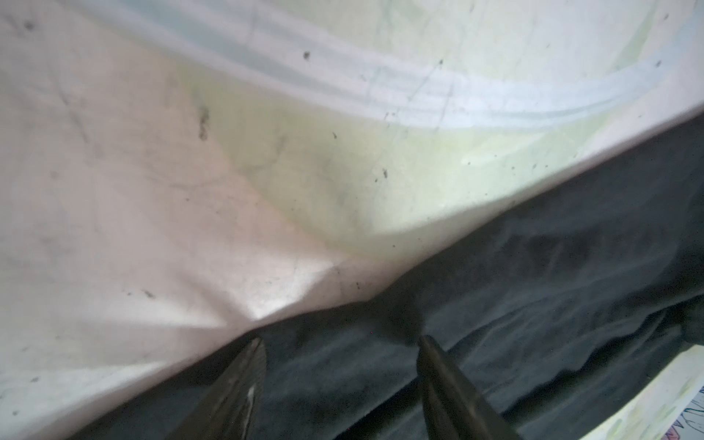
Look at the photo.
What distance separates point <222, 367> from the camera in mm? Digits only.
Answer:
93
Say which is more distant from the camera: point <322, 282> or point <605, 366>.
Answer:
point <605, 366>
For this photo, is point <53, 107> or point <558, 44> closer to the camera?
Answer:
point <53, 107>
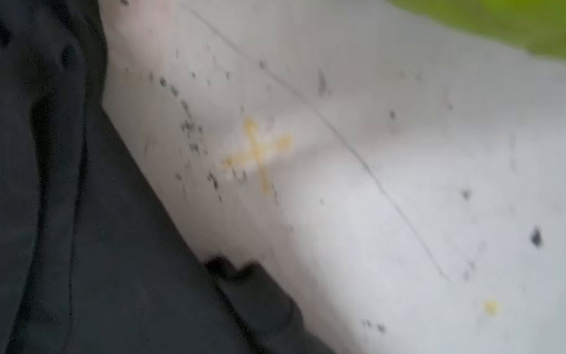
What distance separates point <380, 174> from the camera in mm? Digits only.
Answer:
162
